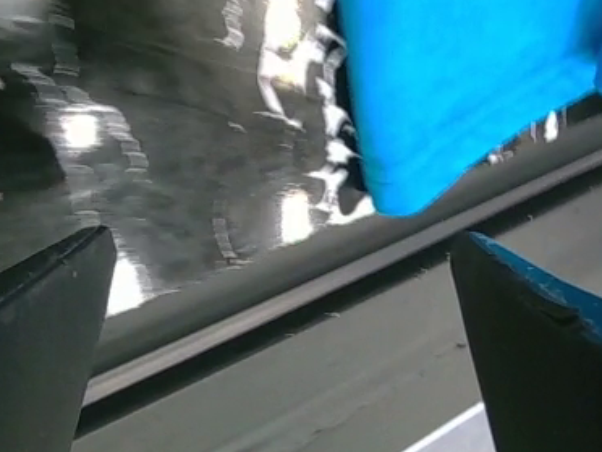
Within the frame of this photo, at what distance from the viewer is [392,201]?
0.701 feet

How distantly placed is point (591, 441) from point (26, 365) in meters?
0.09

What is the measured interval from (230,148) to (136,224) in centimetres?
3.4

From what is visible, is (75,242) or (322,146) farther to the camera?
(322,146)

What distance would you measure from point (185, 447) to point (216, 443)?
0.01 meters

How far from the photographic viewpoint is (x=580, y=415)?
92 mm

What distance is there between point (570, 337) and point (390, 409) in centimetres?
22.6

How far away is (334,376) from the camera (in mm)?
270

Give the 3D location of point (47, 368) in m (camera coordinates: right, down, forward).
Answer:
(-0.045, 0.025, 0.113)

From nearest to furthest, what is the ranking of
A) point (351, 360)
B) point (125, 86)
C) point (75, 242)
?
point (75, 242) < point (125, 86) < point (351, 360)

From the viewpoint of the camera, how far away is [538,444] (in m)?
0.11

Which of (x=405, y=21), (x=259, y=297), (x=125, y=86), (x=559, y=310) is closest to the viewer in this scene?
(x=559, y=310)

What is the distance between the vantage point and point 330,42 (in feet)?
0.60

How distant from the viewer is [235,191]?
0.19m

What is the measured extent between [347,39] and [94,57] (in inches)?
2.86

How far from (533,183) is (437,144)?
4.03 inches

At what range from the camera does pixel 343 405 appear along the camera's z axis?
28.5 cm

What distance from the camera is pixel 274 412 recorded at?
10.17 inches

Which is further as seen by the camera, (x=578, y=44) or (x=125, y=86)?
(x=578, y=44)

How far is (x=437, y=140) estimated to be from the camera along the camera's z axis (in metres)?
0.21

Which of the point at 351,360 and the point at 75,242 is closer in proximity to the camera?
the point at 75,242

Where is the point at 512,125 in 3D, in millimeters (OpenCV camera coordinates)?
(79, -38, 235)

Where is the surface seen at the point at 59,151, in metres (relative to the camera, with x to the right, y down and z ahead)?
(-0.060, -0.019, 0.155)
